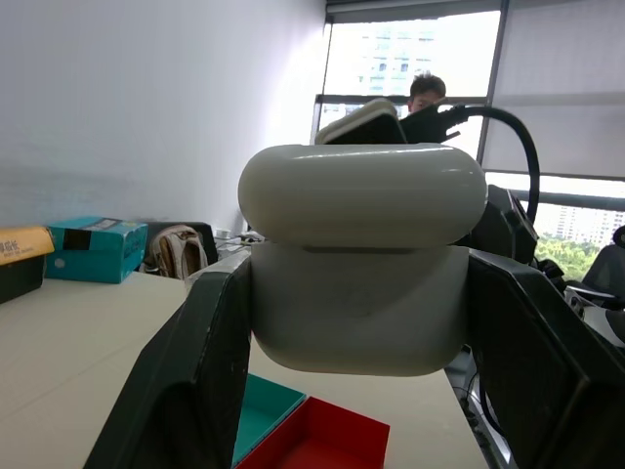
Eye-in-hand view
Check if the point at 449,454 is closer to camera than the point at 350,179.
No.
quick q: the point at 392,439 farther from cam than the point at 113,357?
No.
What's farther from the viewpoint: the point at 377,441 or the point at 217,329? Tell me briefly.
The point at 377,441 is further.
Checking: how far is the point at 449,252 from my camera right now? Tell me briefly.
I'd estimate 8.8 cm.
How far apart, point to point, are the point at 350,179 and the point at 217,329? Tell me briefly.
My estimate is 3.8 cm.
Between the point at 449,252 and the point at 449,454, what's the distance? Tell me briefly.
Approximately 33.9 cm.
